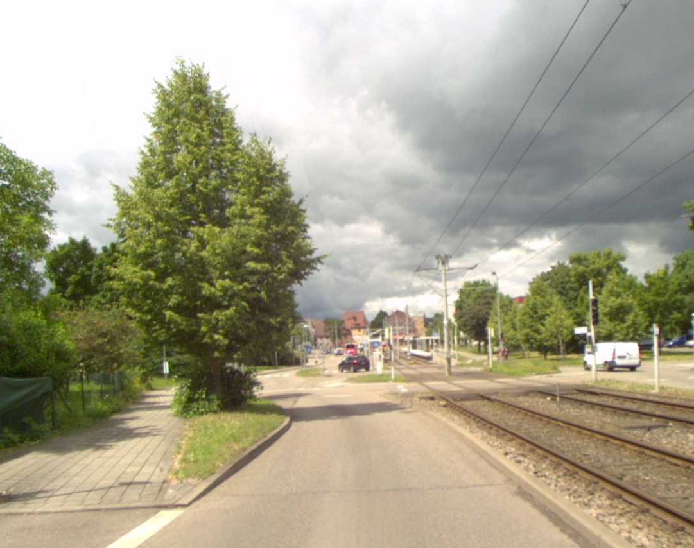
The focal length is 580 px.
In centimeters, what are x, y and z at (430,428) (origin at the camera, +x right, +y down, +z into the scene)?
(182, 333, 1212)

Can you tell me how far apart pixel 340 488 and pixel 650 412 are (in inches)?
417

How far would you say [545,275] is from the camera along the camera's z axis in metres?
76.8

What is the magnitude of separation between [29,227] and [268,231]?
7.64 metres

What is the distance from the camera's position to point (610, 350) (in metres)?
35.8

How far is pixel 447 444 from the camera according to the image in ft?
32.5

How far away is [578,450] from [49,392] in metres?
10.5

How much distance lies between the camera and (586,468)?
808 centimetres

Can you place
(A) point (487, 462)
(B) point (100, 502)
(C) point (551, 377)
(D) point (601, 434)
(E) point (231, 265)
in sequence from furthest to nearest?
(C) point (551, 377), (E) point (231, 265), (D) point (601, 434), (A) point (487, 462), (B) point (100, 502)

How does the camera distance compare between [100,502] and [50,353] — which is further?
[50,353]

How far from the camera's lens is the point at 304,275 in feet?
57.6

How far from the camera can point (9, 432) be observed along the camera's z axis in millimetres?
10916

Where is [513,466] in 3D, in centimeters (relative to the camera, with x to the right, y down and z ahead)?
(230, 264, 762)

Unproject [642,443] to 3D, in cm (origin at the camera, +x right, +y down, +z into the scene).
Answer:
(536, 305, 999)

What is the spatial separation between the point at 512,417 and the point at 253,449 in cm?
798

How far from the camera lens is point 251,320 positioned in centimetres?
1571

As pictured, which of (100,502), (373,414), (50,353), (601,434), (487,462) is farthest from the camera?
(373,414)

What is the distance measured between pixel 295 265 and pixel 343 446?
7.03 metres

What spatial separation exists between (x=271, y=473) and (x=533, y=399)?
509 inches

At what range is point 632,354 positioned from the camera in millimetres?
34767

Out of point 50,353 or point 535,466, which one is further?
point 50,353

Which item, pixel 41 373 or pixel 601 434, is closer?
pixel 601 434

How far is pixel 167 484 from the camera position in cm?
746
